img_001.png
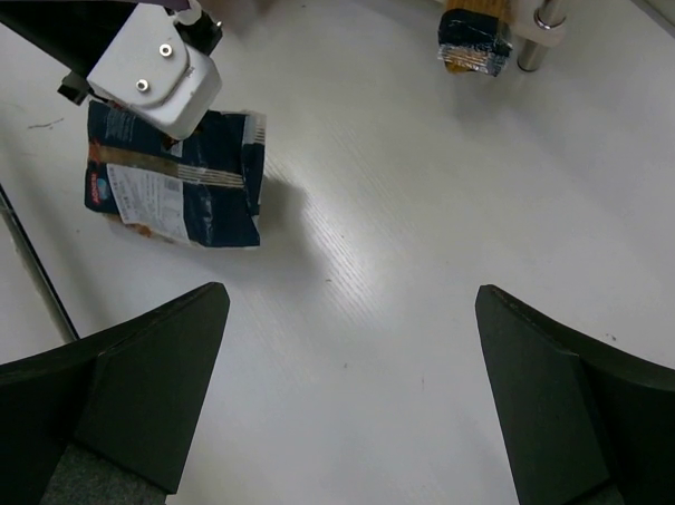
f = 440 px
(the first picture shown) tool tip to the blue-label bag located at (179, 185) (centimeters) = 25.7
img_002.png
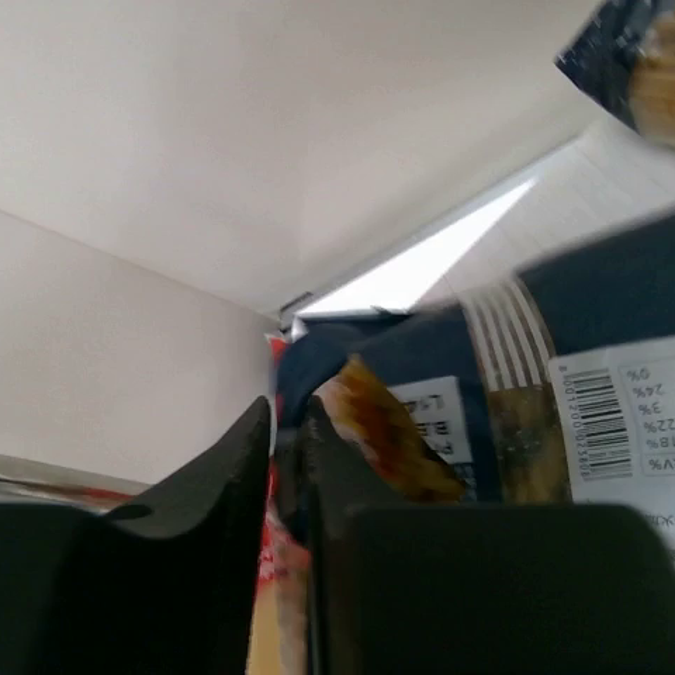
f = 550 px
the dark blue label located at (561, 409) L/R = right
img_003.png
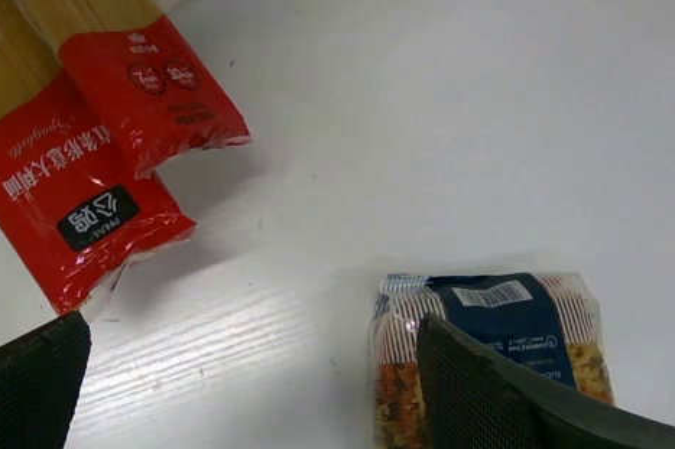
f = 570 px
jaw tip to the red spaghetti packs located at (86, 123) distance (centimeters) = 19.4
